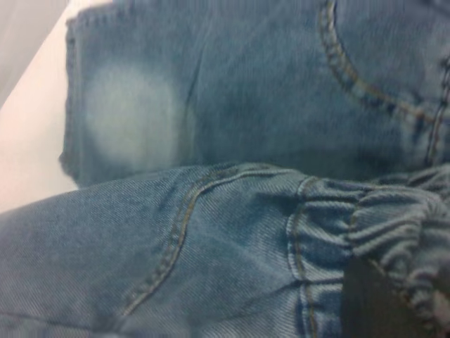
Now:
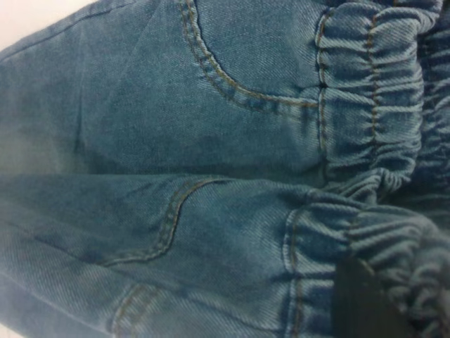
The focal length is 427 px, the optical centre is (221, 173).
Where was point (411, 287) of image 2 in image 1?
on the gripper
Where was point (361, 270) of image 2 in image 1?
on the gripper
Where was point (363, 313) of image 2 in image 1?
on the gripper
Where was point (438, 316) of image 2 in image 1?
on the gripper
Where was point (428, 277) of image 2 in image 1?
on the gripper
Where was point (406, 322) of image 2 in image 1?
on the gripper
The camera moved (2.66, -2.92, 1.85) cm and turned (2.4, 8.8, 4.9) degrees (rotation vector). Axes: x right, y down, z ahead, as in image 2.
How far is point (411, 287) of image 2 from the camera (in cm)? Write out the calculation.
Same point in image 1: it moves with the camera, so can't triangulate
Depth by eye ≈ 11.8 cm
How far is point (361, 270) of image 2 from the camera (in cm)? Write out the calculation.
Same point in image 1: it moves with the camera, so can't triangulate
Depth by eye ≈ 11.3 cm
